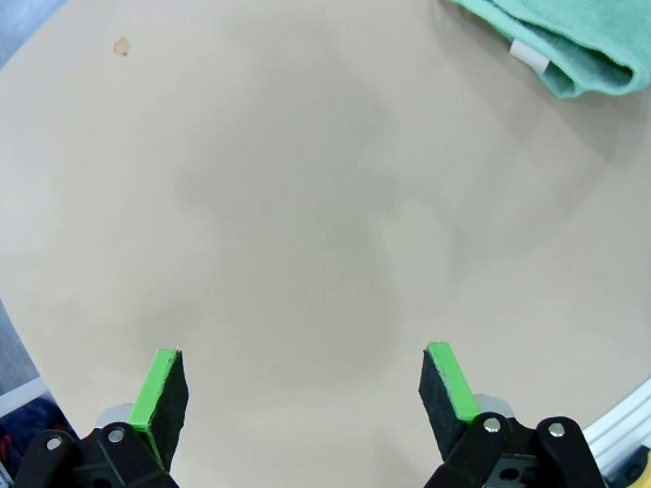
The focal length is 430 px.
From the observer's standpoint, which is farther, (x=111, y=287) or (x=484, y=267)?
(x=111, y=287)

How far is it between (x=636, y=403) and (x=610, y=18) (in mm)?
456

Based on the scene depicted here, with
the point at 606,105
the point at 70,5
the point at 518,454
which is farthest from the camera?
the point at 70,5

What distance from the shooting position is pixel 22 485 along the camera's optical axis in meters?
0.068

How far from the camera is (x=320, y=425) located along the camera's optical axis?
32.0cm

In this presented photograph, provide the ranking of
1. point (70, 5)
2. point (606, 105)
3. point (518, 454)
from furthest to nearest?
point (70, 5), point (606, 105), point (518, 454)

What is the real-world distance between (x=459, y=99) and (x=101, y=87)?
296 millimetres

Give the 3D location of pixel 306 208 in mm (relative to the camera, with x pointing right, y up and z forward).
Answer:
(-14, 26, 309)

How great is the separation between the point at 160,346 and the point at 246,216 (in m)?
0.131

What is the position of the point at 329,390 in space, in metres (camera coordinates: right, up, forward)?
(0.003, -0.114, 0.317)

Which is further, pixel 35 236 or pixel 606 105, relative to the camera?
pixel 35 236

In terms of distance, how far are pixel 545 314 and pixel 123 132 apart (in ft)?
1.212

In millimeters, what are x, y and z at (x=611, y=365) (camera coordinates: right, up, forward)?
(242, -102, 294)

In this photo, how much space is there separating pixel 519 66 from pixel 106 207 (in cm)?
35.2

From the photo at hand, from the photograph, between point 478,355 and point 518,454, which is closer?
point 518,454

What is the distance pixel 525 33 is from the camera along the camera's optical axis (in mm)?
282

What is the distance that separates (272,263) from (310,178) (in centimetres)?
6.9

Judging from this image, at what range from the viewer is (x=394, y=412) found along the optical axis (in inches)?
12.34

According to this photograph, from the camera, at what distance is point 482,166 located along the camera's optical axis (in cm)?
29.5

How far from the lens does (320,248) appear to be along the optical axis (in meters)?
0.310

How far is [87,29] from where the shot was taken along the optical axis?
0.317 meters

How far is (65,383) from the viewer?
1.119 ft

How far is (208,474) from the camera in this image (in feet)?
1.093
